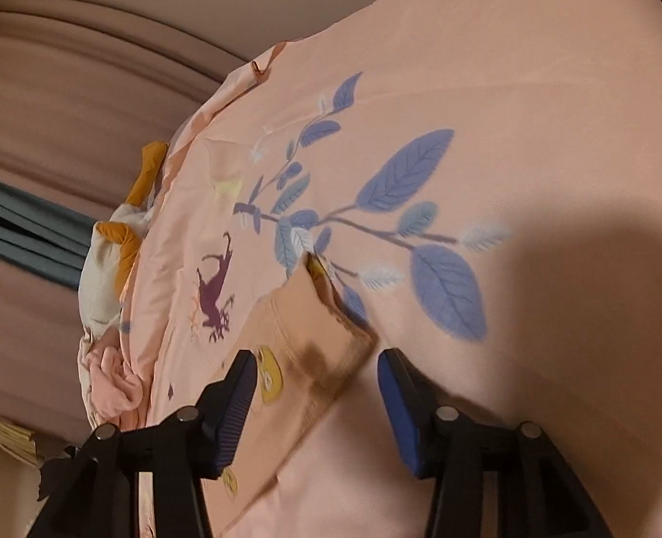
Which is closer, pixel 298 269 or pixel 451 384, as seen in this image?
pixel 451 384

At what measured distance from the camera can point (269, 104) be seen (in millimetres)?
341

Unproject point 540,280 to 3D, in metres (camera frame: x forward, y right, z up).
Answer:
(0.073, 0.064, -0.003)

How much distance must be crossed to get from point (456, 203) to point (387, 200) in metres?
0.037

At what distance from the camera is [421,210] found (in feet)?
0.384

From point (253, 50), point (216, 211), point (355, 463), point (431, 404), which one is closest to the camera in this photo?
point (431, 404)

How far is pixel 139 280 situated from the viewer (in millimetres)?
480

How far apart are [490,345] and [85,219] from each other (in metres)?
1.391

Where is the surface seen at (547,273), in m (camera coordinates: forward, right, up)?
(0.072, 0.066, 0.000)

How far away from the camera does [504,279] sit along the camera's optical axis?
83 mm

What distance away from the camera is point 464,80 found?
4.49 inches

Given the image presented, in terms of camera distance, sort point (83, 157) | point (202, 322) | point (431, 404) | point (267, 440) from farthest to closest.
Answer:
point (83, 157) > point (202, 322) > point (267, 440) > point (431, 404)

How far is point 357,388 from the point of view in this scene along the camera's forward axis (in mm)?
114

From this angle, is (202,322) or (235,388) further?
(202,322)

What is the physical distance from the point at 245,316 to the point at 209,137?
353 millimetres

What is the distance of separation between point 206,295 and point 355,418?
0.235m

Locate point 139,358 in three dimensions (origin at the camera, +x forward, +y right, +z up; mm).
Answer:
(443, -355, -163)

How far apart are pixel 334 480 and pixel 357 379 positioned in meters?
0.048

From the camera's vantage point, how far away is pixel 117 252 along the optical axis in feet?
2.057

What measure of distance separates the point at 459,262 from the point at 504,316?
0.086 feet

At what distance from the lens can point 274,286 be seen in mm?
189

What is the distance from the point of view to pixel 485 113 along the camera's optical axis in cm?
10.2

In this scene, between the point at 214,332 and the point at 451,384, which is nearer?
the point at 451,384
